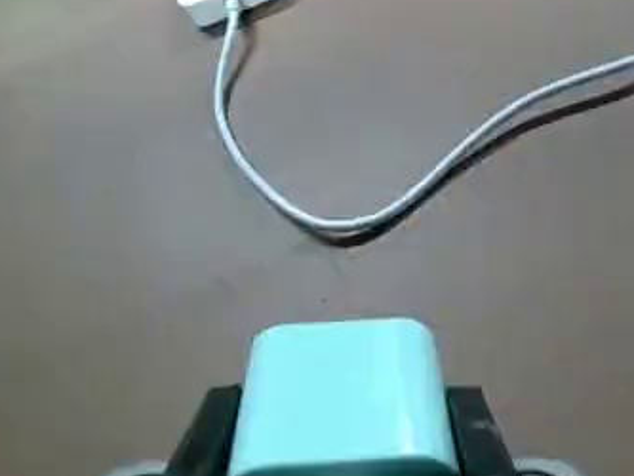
<question>what is distance between the point at (86, 219) and the charger located at (343, 389)
Answer in centimeters. Answer in JSON.</question>
<answer>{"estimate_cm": 45.6}</answer>
<question>How far away from the viewer does the charger located at (343, 389) sit in centimeters? Answer in JSON.</question>
<answer>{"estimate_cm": 14.5}</answer>
<question>Of the point at (429, 61) and the point at (574, 195), which is a longer way from the camera? Answer in JSON.</question>
<answer>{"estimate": "point at (429, 61)"}</answer>
<question>is the point at (46, 358) behind the point at (153, 84) depth-wise
Answer in JSON.</question>
<answer>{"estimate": false}</answer>
<question>Please tell me the depth of the point at (88, 296) as seen from the camera. Answer in centimeters. Answer in JSON.</question>
<answer>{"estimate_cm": 52.5}</answer>
